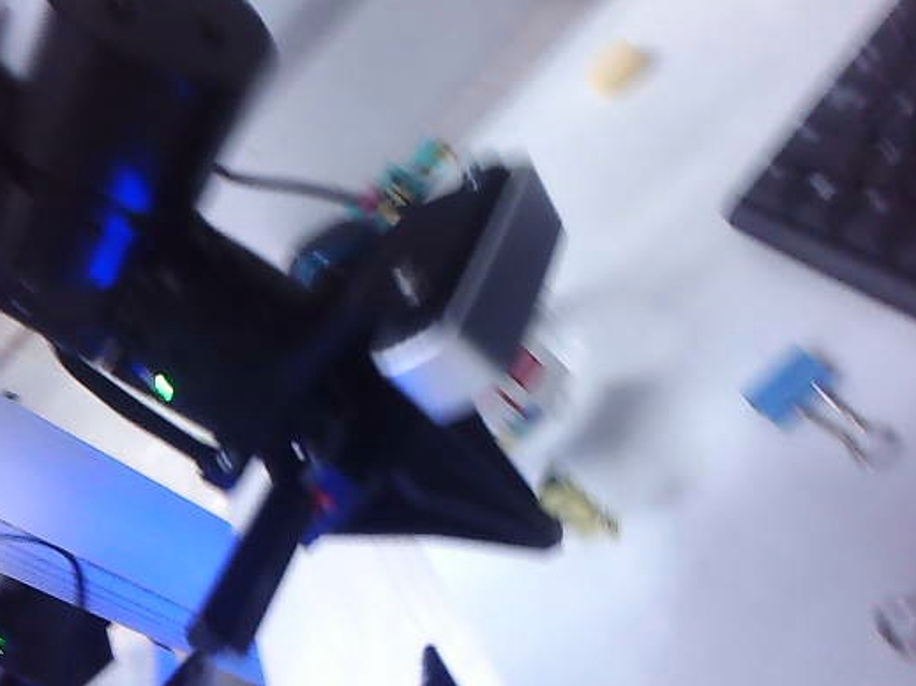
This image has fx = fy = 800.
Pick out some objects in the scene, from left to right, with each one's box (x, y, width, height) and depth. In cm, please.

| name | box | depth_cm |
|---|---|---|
| small yellow object | [589, 41, 62, 54] | 47.3 |
| blue binder clip | [745, 347, 153, 120] | 27.7 |
| dark blue object | [745, 347, 90, 80] | 27.9 |

